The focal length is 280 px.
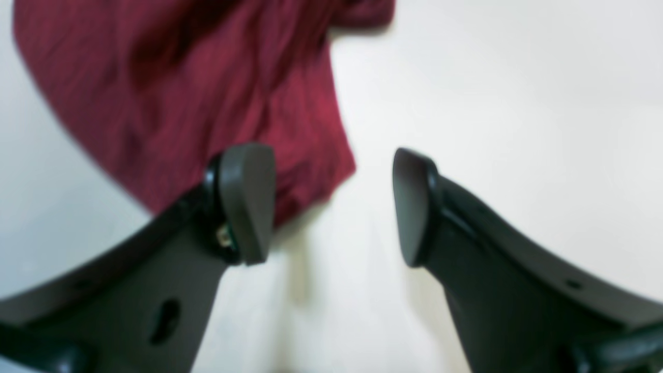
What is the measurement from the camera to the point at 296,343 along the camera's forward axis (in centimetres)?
14.6

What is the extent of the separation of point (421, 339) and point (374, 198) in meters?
0.079

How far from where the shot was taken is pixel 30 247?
0.143 m

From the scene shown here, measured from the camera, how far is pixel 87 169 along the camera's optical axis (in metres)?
0.148

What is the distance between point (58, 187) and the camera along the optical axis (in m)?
0.146

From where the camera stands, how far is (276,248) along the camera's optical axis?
148 millimetres

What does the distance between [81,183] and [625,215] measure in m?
0.300

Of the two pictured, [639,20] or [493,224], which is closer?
[493,224]

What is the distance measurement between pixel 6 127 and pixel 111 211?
0.245ft

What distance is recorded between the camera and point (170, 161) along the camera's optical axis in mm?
145

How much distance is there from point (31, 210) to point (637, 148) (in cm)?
33.6

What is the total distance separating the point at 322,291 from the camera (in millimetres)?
148

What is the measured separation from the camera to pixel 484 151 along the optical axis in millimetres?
156

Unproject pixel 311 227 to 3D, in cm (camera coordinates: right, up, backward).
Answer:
(-1.1, -2.1, -14.9)

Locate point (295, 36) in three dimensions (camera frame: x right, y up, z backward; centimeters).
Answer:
(-2.0, 8.1, -15.3)

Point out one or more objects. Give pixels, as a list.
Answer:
- t-shirt (197, 77)

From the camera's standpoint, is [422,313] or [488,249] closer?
[488,249]

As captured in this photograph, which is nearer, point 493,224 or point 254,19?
point 493,224
